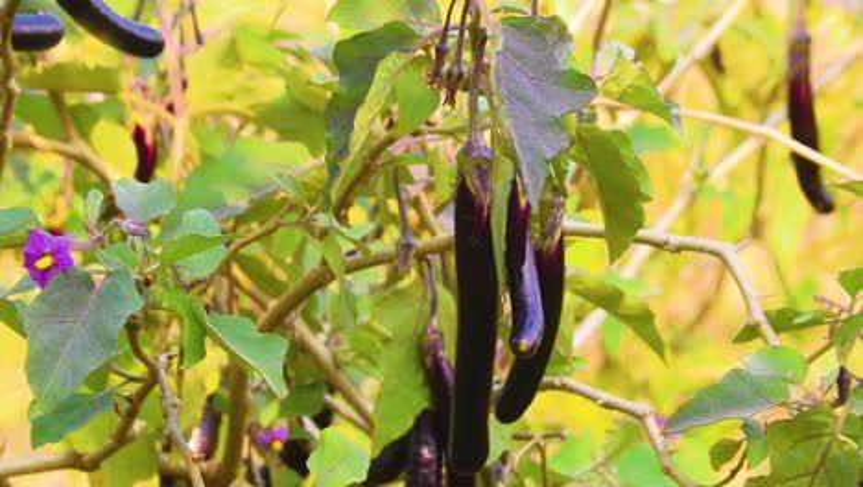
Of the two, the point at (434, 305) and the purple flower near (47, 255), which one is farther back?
It's the point at (434, 305).

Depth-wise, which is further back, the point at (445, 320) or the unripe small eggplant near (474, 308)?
The farther one is the point at (445, 320).

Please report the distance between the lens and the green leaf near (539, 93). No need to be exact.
I'd say 5 feet.

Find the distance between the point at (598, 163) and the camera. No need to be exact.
It's 6 feet away.

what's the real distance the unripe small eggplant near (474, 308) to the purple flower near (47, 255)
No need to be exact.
That's roughly 1 foot.

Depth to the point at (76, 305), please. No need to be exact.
Estimated at 5 feet.

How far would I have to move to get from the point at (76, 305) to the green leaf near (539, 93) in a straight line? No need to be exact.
Estimated: 1 foot.

